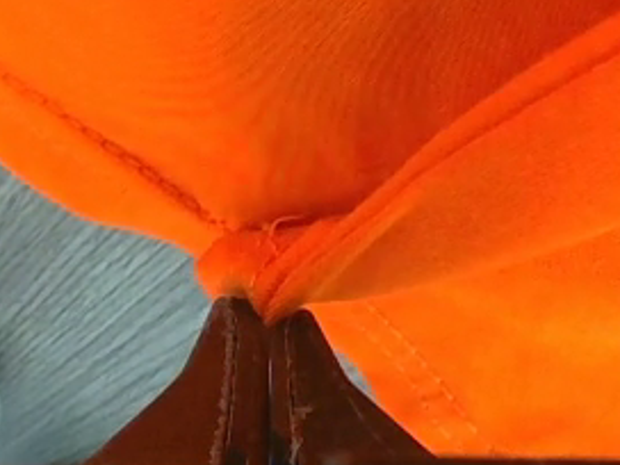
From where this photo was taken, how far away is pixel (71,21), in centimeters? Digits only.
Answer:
13.8
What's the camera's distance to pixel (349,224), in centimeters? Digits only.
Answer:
14.0
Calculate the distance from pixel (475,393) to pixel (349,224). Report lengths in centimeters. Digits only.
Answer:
5.1
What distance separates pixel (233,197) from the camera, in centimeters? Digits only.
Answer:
15.3
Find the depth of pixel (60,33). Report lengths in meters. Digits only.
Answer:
0.141
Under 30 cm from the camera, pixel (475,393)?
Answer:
Yes
